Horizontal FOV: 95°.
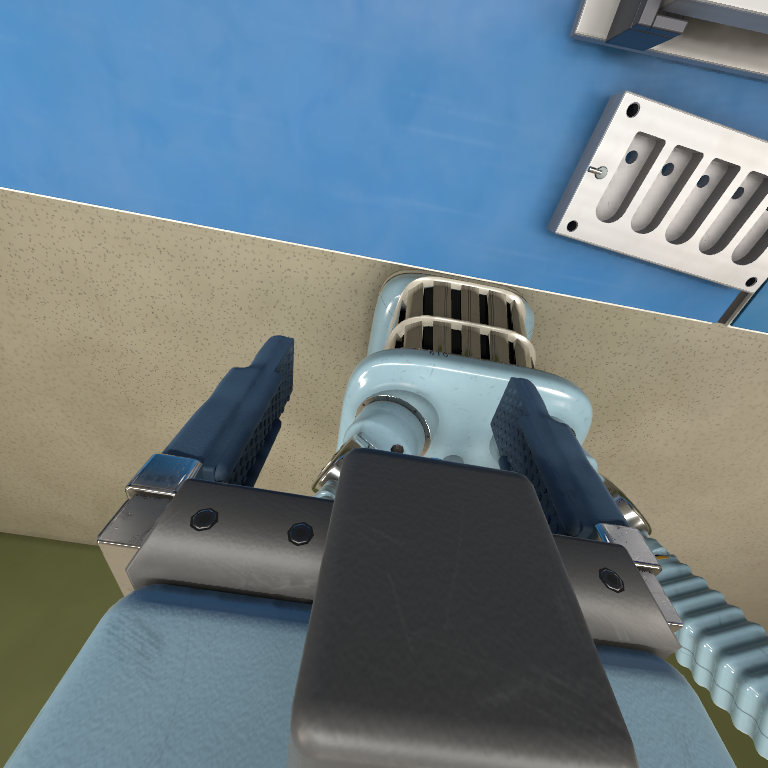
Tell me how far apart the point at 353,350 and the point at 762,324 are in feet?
3.331

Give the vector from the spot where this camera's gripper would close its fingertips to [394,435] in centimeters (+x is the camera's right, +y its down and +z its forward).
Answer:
(1.2, 8.9, 43.9)

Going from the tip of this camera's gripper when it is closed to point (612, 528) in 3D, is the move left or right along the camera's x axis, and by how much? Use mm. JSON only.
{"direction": "right", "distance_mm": 52}

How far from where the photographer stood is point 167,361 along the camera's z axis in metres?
1.258

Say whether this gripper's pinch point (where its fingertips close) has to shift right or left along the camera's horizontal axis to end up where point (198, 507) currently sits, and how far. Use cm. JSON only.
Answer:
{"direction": "left", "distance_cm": 4.2}

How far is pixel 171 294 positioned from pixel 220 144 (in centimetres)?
108.4

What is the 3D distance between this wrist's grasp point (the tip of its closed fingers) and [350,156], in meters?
0.152

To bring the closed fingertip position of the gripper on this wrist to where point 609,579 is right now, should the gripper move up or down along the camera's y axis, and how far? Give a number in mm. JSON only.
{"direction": "down", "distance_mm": 38}

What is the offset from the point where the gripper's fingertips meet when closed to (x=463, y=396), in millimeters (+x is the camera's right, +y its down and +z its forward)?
(147, 24, 511)

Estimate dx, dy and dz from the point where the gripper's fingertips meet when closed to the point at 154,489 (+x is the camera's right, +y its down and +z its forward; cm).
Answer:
(-5.7, 2.4, -8.2)

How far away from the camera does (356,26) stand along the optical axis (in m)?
0.181

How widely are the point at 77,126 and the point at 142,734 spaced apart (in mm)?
306

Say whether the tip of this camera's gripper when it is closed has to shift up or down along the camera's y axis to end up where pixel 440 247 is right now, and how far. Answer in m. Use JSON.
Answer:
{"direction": "up", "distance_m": 0.094}

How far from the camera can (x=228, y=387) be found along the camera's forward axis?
0.112 metres

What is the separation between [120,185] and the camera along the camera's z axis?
228mm

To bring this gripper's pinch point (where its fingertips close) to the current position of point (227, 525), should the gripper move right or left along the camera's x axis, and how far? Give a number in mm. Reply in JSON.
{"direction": "left", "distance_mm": 35}

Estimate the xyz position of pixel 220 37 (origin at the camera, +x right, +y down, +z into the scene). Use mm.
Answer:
(-88, -186, 187)

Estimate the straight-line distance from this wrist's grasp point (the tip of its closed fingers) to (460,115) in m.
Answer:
0.163

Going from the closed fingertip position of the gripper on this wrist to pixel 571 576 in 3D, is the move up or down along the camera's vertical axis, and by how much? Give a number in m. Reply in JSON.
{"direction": "down", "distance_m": 0.037}

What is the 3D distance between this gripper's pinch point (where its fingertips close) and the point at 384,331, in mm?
823
